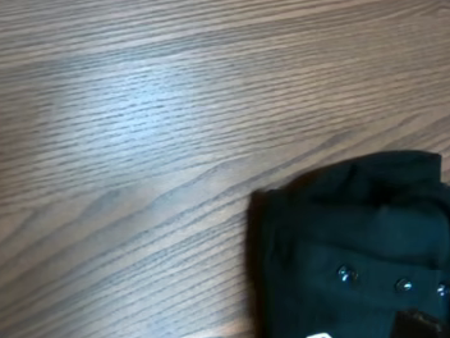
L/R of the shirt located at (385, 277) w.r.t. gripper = right
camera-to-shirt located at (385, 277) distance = 9.9 in
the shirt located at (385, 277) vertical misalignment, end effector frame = down 3.7 in
